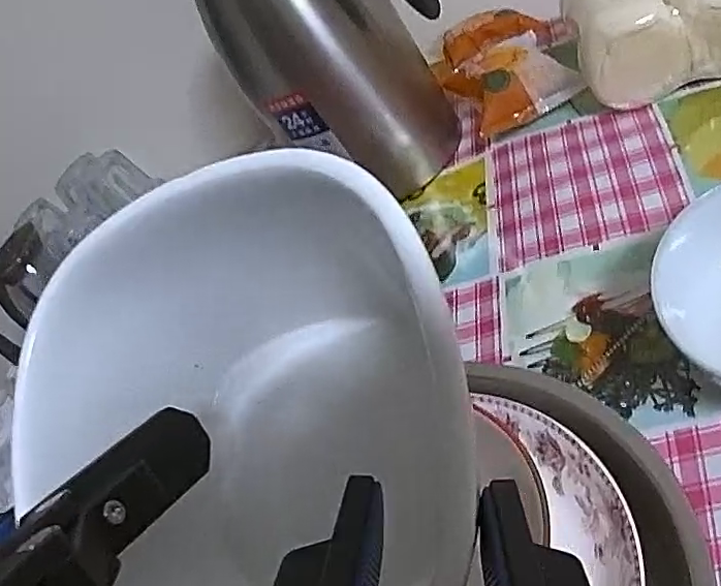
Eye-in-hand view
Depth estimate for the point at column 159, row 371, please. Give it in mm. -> 166 mm.
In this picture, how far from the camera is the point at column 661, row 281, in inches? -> 9.9 in.
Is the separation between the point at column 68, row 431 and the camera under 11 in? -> Yep.
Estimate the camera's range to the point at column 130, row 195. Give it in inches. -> 25.8 in.
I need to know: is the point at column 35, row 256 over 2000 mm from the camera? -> Nope.
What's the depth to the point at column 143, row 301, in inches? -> 6.1 in.
